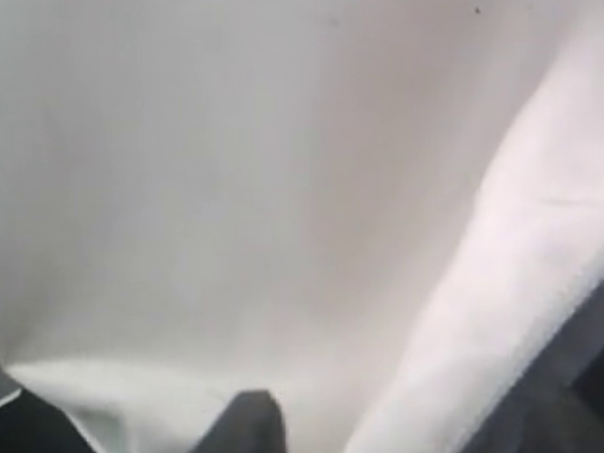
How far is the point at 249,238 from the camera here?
0.272 meters

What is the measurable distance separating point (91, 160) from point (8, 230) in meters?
0.031

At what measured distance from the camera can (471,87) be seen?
265mm

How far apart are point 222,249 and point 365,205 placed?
0.043m

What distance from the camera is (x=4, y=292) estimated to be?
0.935 ft

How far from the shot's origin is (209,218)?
0.907 feet

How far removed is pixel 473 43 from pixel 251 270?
0.298 feet

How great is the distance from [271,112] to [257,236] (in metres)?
0.036

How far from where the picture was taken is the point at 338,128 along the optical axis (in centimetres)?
27.1

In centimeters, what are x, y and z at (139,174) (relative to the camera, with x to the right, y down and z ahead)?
(-4.7, -1.5, 28.5)

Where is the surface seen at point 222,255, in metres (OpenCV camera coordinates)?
(-0.022, 0.008, 0.273)

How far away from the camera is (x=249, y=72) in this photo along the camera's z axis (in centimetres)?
28.0

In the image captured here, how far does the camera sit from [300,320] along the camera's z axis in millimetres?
260

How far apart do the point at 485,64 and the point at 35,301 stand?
146 mm

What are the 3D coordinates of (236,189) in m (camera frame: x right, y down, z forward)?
(-0.019, -0.011, 0.276)

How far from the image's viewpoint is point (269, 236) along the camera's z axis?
0.270 metres

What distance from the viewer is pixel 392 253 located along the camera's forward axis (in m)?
0.260

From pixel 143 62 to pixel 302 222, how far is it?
0.071m
